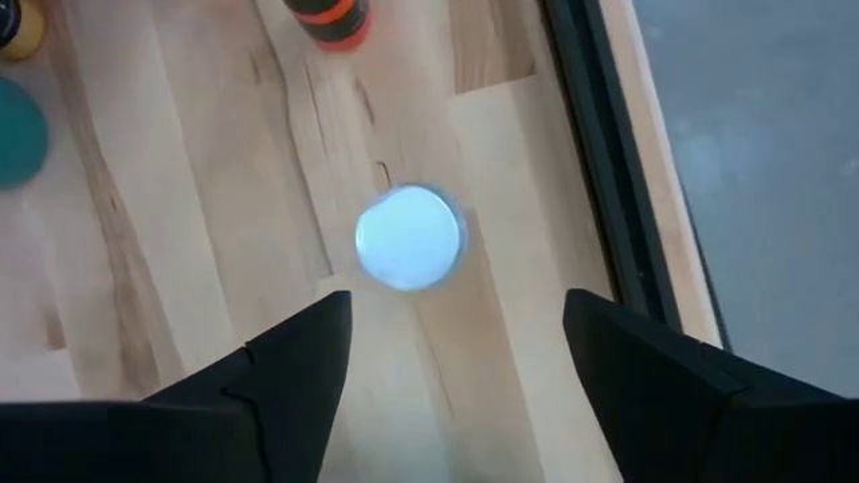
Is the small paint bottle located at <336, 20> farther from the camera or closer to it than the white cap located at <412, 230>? farther
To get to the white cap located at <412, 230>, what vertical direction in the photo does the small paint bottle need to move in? down
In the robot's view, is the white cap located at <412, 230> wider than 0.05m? No.
